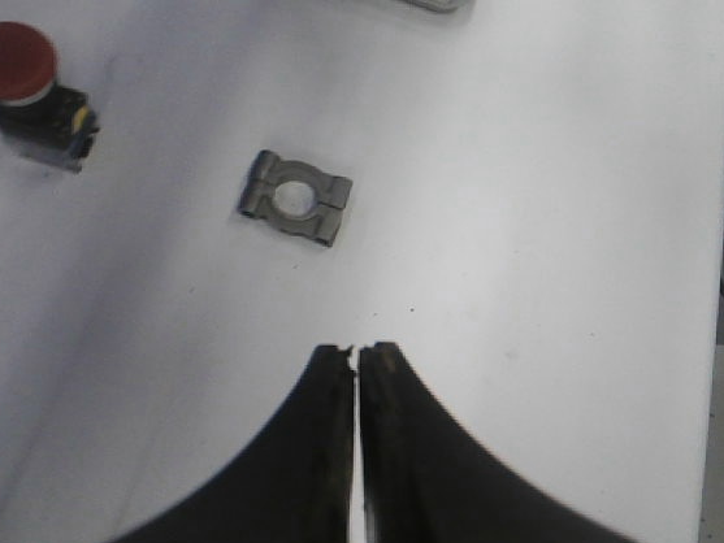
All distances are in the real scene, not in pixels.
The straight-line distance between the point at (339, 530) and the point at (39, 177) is 30 cm.
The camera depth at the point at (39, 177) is 33 cm.
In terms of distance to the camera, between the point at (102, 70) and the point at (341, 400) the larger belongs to the point at (102, 70).
